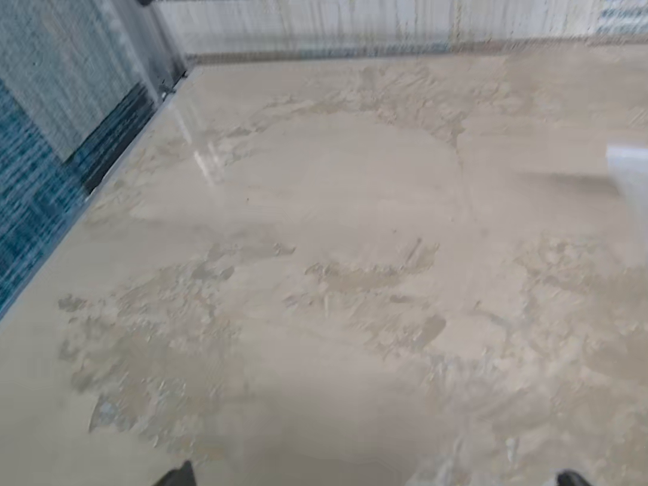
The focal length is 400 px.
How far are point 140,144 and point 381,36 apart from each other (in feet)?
0.79

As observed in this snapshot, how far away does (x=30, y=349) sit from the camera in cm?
22.9

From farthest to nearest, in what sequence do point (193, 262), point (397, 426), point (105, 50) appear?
point (105, 50) > point (193, 262) > point (397, 426)

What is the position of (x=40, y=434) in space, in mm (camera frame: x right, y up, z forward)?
(-126, -82, 195)

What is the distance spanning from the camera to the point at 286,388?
0.604ft

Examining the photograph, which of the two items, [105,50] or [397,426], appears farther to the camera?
[105,50]

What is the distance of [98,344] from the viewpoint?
0.22m

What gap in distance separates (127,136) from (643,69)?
18.72 inches

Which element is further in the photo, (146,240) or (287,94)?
(287,94)

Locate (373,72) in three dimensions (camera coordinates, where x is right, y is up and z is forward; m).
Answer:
(0.046, 0.142, 0.365)

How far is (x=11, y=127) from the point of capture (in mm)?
334

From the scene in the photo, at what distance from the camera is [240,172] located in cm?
30.0

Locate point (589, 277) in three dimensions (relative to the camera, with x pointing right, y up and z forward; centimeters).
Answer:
(13.4, -1.6, 18.7)

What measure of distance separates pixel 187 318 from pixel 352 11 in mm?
316

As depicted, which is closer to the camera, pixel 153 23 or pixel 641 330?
pixel 641 330

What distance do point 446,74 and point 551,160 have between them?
131 mm

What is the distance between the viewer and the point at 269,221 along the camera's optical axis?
26.0cm

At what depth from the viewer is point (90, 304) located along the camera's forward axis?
0.793 ft

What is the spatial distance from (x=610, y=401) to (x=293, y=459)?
0.13m

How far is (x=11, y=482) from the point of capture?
183mm

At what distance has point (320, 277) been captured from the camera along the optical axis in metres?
0.22

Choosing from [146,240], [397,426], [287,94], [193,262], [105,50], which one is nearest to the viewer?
[397,426]

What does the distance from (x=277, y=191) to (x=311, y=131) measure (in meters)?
0.07
